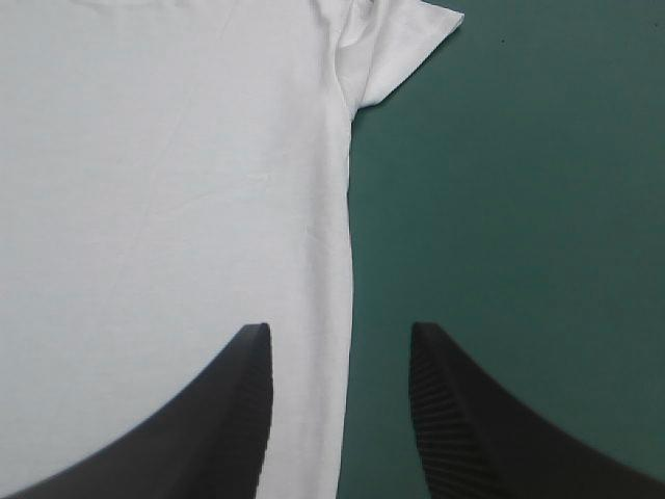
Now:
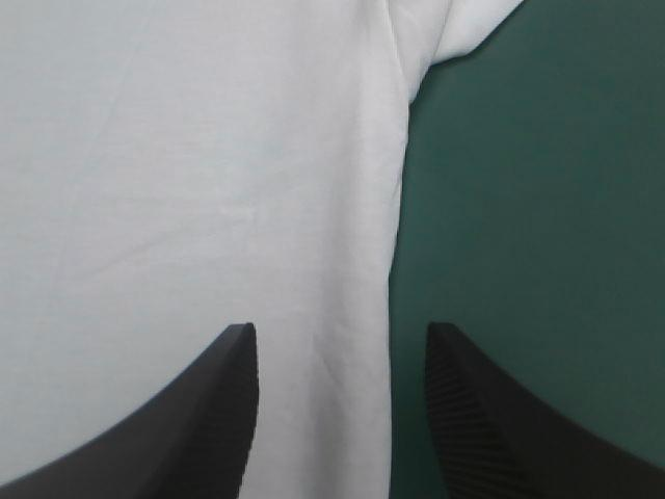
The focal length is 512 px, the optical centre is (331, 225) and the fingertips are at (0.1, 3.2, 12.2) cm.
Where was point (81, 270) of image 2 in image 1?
[161, 210]
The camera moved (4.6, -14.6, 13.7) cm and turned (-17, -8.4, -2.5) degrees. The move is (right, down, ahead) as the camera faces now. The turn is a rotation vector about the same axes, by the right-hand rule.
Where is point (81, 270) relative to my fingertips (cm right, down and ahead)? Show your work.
In image 1: (161, 210)
Lens distortion: small
Without the rotation = (161, 210) rotated by (17, 8.4, 2.5) degrees = (239, 49)
Shift in y = 49 - 270 = -221 px
Pixels from centre = 49 - 225 = -176 px
Depth = (focal length · move down - pixels from centre · move ahead) / shift = (512 · (-14.6) - (-176) · 13.7) / (-221) = (-7475.2 - (-2411.2)) / (-221) = -5064 / (-221) = 22.9 cm
Right of the camera = (x - centre x) · depth / focal length = (81 - 331) · 22.9 / 512 = -11.2 cm
Down from the camera = (y - centre y) · depth / focal length = (270 - 225) · 22.9 / 512 = 2.0 cm
From the fingertips = (right, down, depth) - fingertips = (-11.2, 2.0, 22.9) - (0.1, 3.2, 12.2) = (-11.3, -1.2, 10.7) cm
Would closing now pinch that exact spot? no
